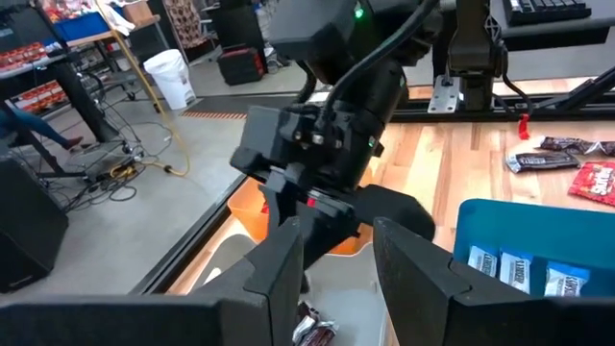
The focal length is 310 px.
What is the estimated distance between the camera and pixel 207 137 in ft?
10.11

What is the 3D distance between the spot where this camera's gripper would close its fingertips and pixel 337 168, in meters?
0.12

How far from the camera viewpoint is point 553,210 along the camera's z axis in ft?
1.01

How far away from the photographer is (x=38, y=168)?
2827 millimetres

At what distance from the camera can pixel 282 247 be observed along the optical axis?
81 millimetres

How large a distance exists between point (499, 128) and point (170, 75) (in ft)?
12.72

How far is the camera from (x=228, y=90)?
4.16 metres

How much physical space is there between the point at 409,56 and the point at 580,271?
0.877 ft

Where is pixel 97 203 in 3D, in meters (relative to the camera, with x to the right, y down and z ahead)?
(-1.734, 0.223, 2.517)

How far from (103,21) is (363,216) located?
13.306ft

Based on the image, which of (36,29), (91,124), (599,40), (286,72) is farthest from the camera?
(286,72)

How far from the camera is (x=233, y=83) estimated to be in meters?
4.32

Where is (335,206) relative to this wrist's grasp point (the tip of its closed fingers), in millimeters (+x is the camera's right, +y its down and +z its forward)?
(8, 2, 105)

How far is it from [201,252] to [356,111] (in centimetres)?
34.7

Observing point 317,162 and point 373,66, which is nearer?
point 317,162

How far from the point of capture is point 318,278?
0.37 meters

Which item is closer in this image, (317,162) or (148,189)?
(317,162)

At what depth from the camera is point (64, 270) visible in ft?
6.29

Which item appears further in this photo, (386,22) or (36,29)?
(36,29)

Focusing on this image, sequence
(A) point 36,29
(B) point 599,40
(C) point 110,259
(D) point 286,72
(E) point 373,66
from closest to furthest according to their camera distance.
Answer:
(E) point 373,66 → (B) point 599,40 → (C) point 110,259 → (A) point 36,29 → (D) point 286,72

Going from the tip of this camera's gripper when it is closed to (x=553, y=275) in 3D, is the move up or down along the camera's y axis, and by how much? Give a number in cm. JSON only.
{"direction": "down", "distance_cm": 7.9}

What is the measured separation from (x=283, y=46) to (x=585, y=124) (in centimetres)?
56.5

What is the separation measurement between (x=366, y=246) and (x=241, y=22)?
4.57 meters

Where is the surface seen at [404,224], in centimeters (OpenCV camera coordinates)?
(5.6, 2.9, 18.6)

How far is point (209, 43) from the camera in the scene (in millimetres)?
5635

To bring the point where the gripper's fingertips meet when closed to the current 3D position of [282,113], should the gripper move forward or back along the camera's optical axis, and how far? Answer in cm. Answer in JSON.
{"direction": "forward", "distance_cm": 8.9}

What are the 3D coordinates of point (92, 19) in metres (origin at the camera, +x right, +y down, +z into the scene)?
(-2.223, -1.598, 3.148)
